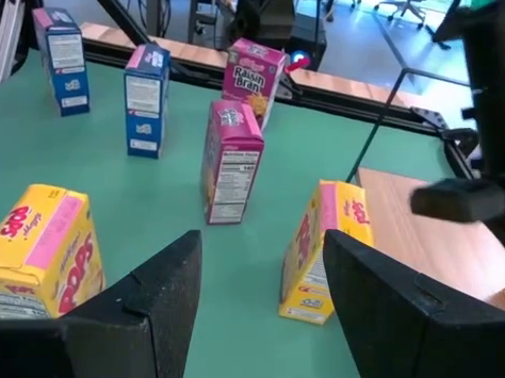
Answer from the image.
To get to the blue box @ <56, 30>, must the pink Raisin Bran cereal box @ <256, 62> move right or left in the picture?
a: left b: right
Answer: a: left
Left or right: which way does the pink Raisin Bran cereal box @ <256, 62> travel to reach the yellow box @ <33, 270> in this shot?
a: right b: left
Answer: b: left
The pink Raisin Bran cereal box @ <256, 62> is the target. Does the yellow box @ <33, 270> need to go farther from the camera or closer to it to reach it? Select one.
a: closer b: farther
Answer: b: farther
